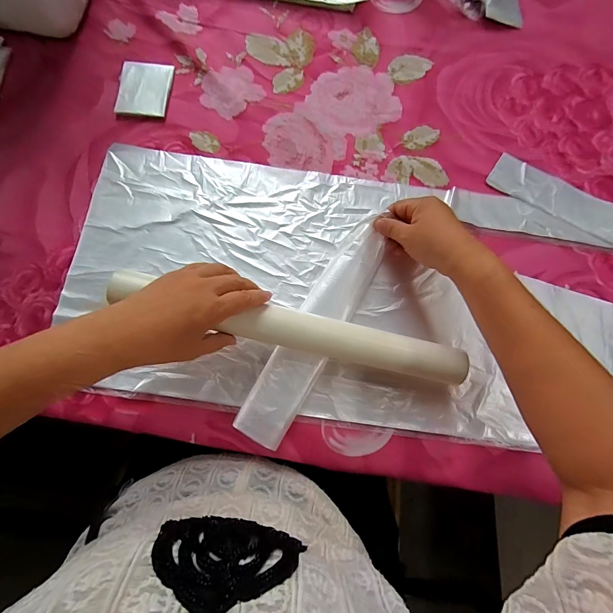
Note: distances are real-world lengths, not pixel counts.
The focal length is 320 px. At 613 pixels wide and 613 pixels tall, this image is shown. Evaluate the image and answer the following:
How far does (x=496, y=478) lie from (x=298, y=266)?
1.033 feet

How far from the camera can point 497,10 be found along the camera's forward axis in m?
0.449

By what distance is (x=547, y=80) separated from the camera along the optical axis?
17.26 inches

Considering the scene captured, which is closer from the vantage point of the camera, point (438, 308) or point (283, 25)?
point (438, 308)

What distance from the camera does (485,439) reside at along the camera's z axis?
1.115 ft

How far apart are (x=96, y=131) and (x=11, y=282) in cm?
20.9

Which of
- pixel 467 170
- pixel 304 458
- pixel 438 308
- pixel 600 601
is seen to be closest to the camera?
pixel 600 601

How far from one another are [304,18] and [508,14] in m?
0.293

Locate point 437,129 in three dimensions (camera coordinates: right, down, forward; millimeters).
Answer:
(175, -236, 421)

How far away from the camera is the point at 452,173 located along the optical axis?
1.336 feet

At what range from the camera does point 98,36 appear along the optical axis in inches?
16.74

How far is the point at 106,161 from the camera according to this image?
0.394 m

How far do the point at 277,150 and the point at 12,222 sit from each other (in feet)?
1.066

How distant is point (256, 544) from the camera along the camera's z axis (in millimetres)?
224

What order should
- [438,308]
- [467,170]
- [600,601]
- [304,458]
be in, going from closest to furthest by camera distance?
[600,601]
[304,458]
[438,308]
[467,170]

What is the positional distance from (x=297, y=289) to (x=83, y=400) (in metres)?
0.261

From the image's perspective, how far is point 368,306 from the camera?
1.208ft

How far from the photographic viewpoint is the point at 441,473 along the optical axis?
336mm

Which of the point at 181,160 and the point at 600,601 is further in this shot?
the point at 181,160

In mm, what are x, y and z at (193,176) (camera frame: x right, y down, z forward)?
(-142, -164, 397)

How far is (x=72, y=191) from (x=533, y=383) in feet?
1.708

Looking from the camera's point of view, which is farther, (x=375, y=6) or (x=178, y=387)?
(x=375, y=6)

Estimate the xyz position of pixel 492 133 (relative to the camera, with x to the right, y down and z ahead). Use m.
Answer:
(0.247, -0.229, 0.420)
